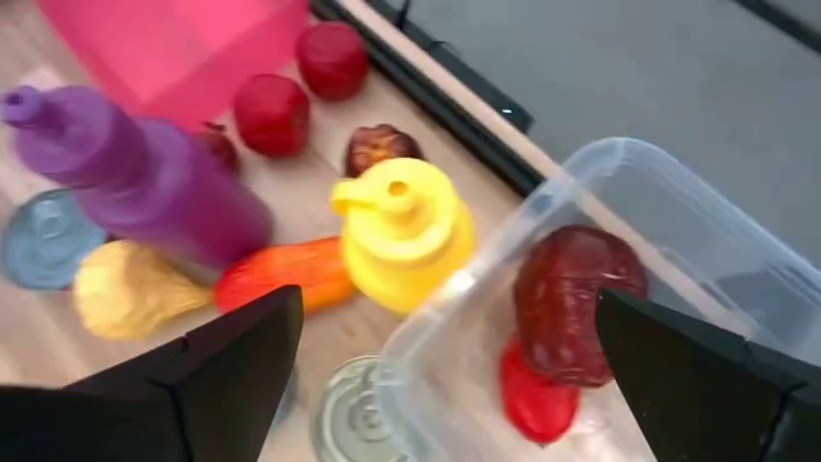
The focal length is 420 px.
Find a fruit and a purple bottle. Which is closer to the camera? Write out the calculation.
Fruit: pixel (272, 111), depth ≈ 32.4 cm
Purple bottle: pixel (158, 193), depth ≈ 22.8 cm
Compare the depths: 22.8 < 32.4
Answer: purple bottle
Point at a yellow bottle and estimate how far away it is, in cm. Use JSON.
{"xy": [408, 231], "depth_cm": 16.4}
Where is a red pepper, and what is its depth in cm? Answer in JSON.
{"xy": [540, 402], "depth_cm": 26.8}
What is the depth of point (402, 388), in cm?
18.5
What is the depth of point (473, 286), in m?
0.19
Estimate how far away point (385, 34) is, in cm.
39.4
